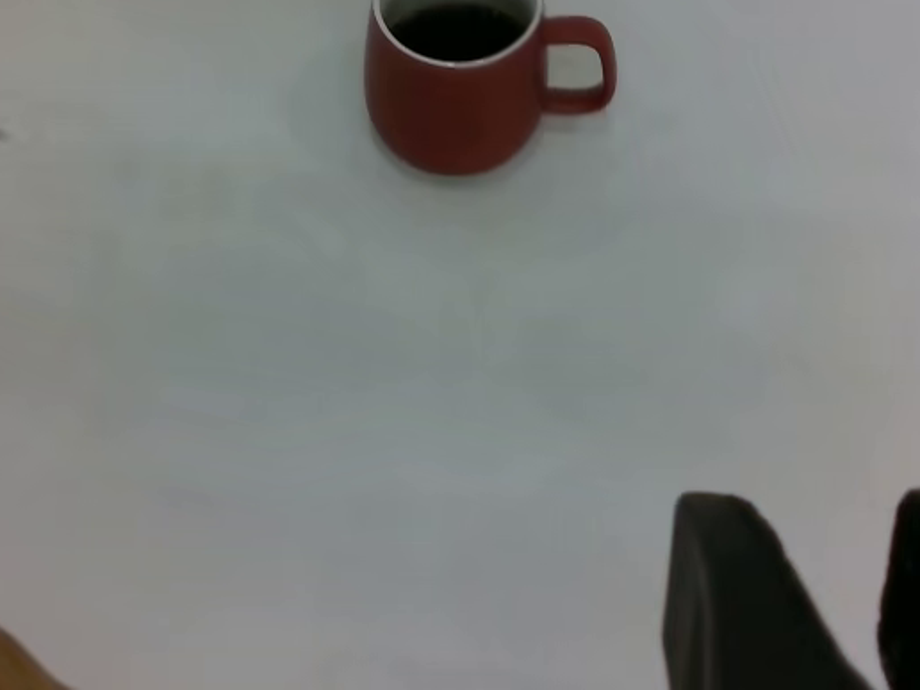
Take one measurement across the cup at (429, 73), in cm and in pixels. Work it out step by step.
True size ≈ 10.1 cm
Opposite edges: (367, 108), (543, 10)
Apparent size = √((543 − 367)² + (108 − 10)²) = 201 px
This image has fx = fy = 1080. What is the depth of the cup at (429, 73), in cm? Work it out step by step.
Depth = focal length × true size / apparent size = 1080 × 10.1 / 201 = 54.3 cm
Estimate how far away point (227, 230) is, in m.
0.56
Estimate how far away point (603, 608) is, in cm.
46.8
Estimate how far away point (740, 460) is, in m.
0.50
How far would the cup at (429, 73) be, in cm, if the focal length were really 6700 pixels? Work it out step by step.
Depth = focal length × true size / apparent size = 6700 × 10.1 / 201 = 336.7 cm
